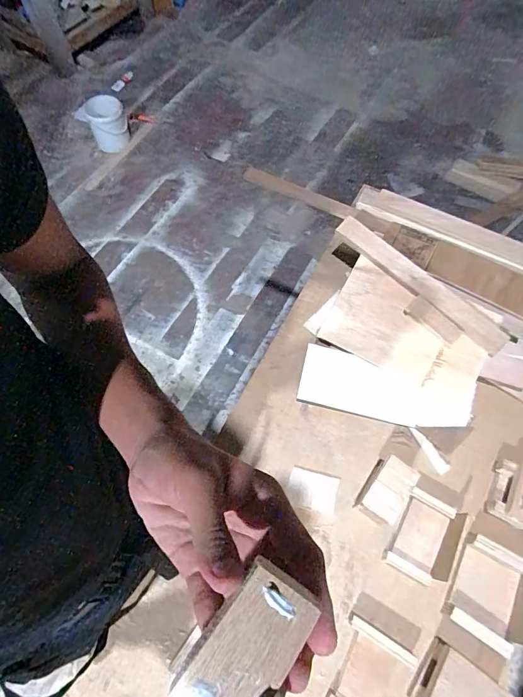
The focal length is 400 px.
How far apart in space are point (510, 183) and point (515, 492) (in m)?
1.780

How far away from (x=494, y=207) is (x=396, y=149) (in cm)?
55.8

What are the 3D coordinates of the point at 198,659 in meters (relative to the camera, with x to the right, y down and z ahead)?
(-0.028, 0.138, 0.179)

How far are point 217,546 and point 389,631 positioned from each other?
53.2cm

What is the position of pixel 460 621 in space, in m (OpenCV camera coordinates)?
(0.274, 0.375, 0.552)

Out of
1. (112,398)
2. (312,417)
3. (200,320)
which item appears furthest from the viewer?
(200,320)

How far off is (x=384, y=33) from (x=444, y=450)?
2.469m

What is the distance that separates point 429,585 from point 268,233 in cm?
148.9

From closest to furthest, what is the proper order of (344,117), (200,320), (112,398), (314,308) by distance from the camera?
(112,398), (314,308), (200,320), (344,117)

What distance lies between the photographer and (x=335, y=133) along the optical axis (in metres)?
2.073

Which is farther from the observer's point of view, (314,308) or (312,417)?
(314,308)

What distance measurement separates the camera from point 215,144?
2.026 meters

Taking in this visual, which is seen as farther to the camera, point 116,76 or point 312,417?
point 116,76

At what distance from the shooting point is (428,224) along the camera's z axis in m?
0.807

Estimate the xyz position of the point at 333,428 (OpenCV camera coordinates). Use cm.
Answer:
(12.3, 13.9, 69.5)

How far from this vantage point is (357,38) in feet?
7.171

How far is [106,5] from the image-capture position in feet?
7.030

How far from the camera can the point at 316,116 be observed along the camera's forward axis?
2.156 m

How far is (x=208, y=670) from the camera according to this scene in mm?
177

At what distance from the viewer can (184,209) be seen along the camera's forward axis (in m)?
1.862

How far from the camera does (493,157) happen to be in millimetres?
1889

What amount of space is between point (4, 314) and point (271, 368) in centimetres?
47.4

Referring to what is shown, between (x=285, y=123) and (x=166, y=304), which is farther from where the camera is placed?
(x=285, y=123)
